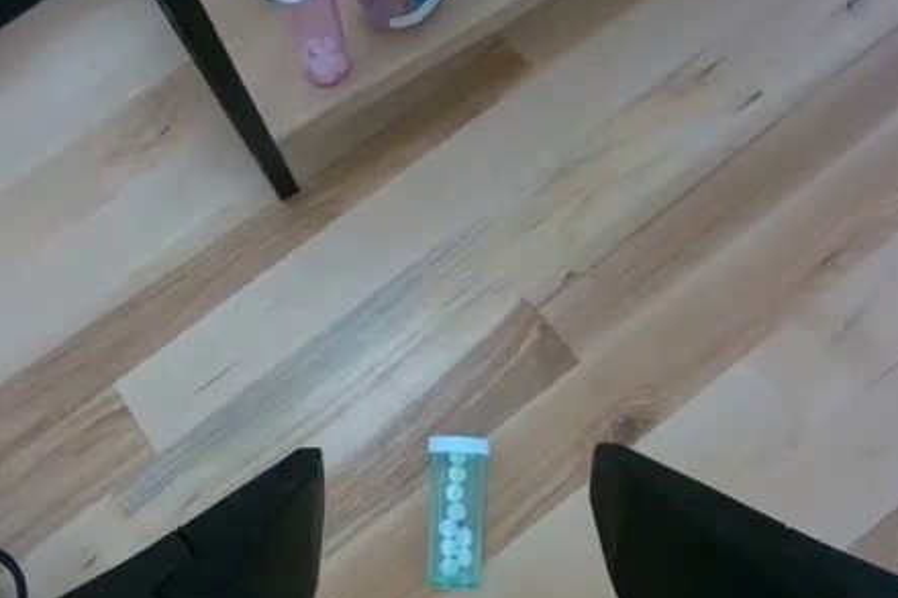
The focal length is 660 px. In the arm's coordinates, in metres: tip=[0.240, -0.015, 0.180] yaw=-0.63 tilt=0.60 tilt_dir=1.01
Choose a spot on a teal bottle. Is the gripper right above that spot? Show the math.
Teal bottle: at (454, 523)
Spot straight below the gripper: (443, 511)
Offset right in the image ~ 0.005 m
Offset up in the image ~ -0.005 m
Image right, in the arm's axes = (cos(yaw), sin(yaw)) = (cos(-0.63), sin(-0.63)) = (0.808, -0.589)
Image up, in the arm's axes = (-sin(yaw), cos(yaw)) = (0.589, 0.808)
Move = offset right * image right + offset up * image up = 0.005 * (0.808, -0.589) + (-0.005) * (0.589, 0.808) = (0.001, -0.007) m
New position = tip + move = (0.240, -0.015) + (0.001, -0.007) = (0.241, -0.022) m
Length of the move = sqrt(0.001**2 + (-0.007)**2) = 0.007 m
Lined up (within 0.02 m)? 0.007 < 0.02, so yes
